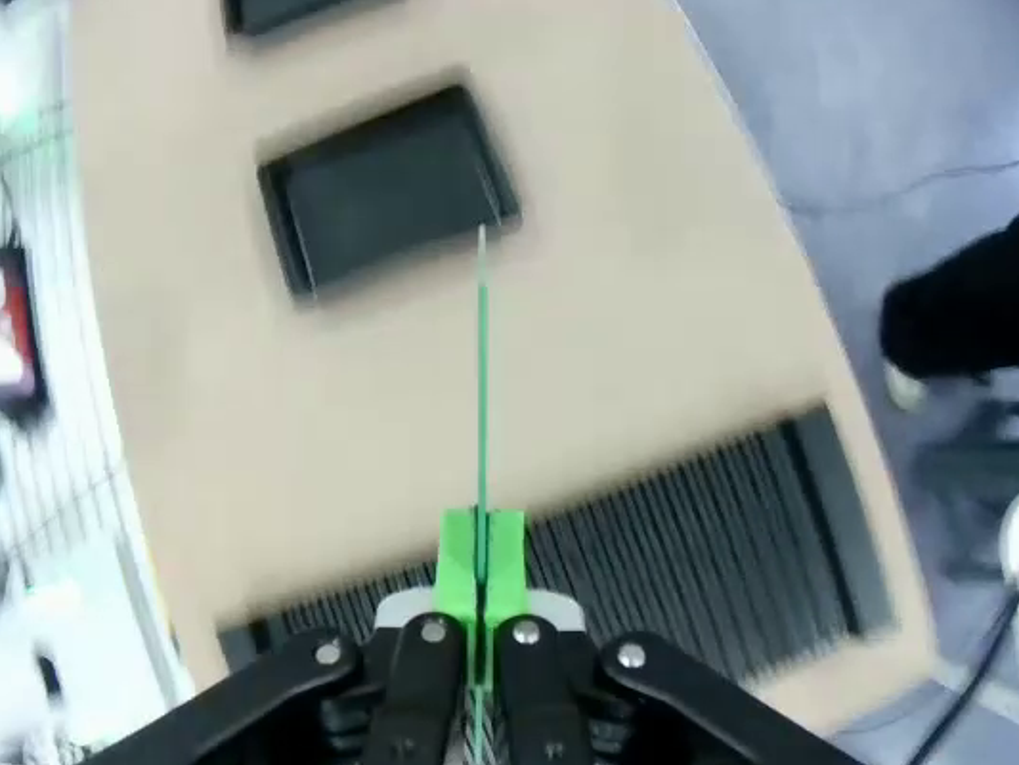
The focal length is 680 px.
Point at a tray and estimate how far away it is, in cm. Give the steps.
Pixel: (413, 176)
Endpoints: (272, 228), (492, 151)
Size in pixels = √((492 − 272)² + (228 − 151)²) = 233 px
True size ≈ 18.8 cm
Distance from the camera = focal length × true size ÷ size in pixels = 680 × 18.8 ÷ 233 = 54.9 cm
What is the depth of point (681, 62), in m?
0.537
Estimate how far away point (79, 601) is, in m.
0.649
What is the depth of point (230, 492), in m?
0.533
